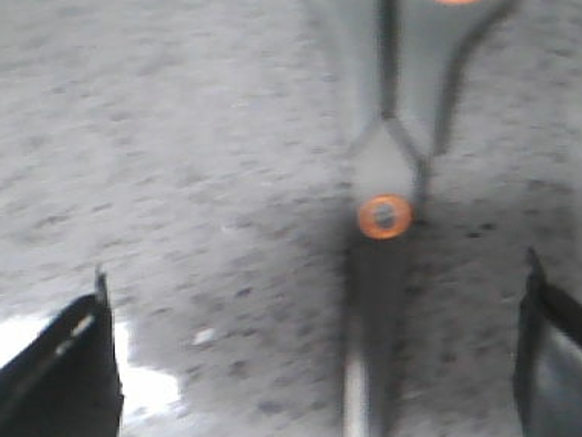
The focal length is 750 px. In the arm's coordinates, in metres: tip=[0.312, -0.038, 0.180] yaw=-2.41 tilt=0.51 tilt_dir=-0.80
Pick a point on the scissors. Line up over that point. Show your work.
Scissors: pixel (397, 29)
Going straight down, the gripper lands at: (326, 308)
Gap right in the picture ≈ 0.020 m
Gap up in the picture ≈ 0.070 m
Picture right, in the arm's axes = (cos(yaw), sin(yaw)) = (cos(-2.41), sin(-2.41)) = (-0.744, -0.668)
Picture up, in the arm's axes = (-sin(yaw), cos(yaw)) = (0.668, -0.744)
Move = gap right × picture right + gap up × picture up = 0.020 × (-0.744, -0.668) + 0.070 × (0.668, -0.744) = (0.032, -0.065) m
Goal = tip + move = (0.312, -0.038) + (0.032, -0.065) = (0.344, -0.103) m
Distance to move = √(0.032² + (-0.065)²) = 0.072 m
Lined up before moving (within 0.02 m)? 0.072 ≥ 0.02, so no
